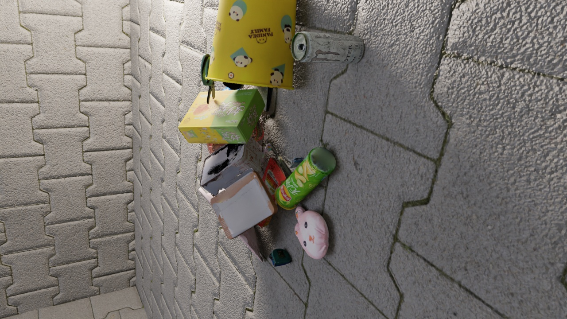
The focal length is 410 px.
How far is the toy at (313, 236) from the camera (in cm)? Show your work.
Opposite edges: (312, 210), (312, 258)
Actual span: about 12.3 cm
Span in the image = 258 - 210 = 48 px
Depth = focal length * actual span / span in the image = 410 * 12.3 / 48 = 105.1 cm
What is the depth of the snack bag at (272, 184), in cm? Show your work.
Opposite edges: (279, 165), (257, 224)
Actual span: about 18.8 cm
Span in the image = sqrt((279 - 257)^2 + (224 - 165)^2) = 63 px
Depth = focal length * actual span / span in the image = 410 * 18.8 / 63 = 122.3 cm
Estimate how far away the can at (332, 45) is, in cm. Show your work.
Opposite edges: (290, 46), (364, 48)
Actual span: about 14.9 cm
Span in the image = sqrt((364 - 290)^2 + (48 - 46)^2) = 74 px
Depth = focal length * actual span / span in the image = 410 * 14.9 / 74 = 82.6 cm
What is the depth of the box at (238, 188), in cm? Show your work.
Opposite edges: (221, 148), (261, 221)
Actual span: about 23.6 cm
Span in the image = sqrt((261 - 221)^2 + (221 - 148)^2) = 83 px
Depth = focal length * actual span / span in the image = 410 * 23.6 / 83 = 116.6 cm
